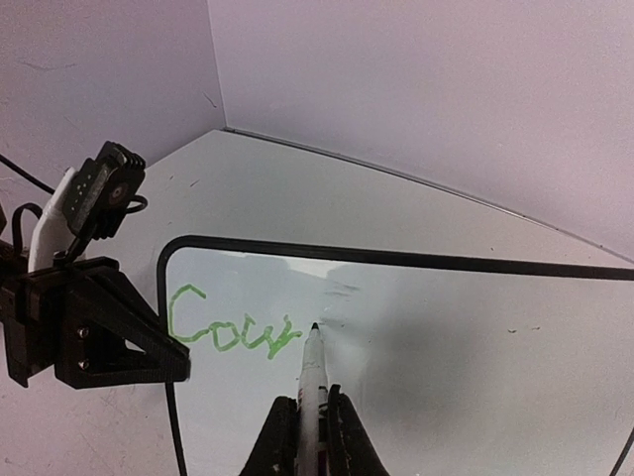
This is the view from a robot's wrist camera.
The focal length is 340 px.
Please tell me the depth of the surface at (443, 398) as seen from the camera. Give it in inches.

around 5.6 inches

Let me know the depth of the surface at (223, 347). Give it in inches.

around 6.3 inches

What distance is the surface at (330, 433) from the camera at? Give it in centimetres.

around 7.2 centimetres

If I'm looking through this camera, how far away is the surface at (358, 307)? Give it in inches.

around 5.7 inches

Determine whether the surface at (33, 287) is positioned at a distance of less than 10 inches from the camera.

yes

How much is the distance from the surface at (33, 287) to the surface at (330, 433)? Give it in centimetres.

around 15.8 centimetres

